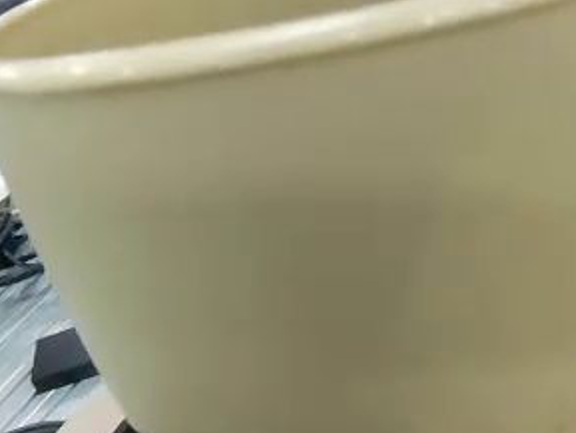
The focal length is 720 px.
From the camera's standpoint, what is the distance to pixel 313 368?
70 millimetres

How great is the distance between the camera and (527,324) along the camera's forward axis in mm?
70

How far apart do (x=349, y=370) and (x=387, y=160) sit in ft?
0.075

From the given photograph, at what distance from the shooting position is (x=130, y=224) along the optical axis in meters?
0.065

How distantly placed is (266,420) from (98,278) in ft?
0.076

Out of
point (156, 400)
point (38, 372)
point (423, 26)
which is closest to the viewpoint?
point (423, 26)

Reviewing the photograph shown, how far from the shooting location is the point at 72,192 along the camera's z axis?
0.066 m

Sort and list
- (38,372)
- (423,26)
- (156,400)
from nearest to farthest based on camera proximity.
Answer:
(423,26) → (156,400) → (38,372)

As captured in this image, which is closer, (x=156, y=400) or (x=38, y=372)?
(x=156, y=400)

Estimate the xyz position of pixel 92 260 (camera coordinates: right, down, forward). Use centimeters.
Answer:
(-2.0, 0.4, 7.1)

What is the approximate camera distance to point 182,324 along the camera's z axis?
0.230 ft

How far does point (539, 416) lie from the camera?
0.255 ft

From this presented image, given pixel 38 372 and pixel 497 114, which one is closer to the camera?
pixel 497 114

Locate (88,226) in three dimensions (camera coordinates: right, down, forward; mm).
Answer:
(-19, 1, 68)

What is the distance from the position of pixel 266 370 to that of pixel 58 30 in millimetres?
56

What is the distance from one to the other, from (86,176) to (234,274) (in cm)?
1.6

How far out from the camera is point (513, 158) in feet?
0.195

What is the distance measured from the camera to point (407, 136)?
0.057 metres

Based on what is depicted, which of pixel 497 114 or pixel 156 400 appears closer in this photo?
pixel 497 114

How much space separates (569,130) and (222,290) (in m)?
0.035

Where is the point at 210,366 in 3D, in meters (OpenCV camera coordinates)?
(-0.008, 0.015, 0.073)

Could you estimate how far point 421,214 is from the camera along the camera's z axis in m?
0.060
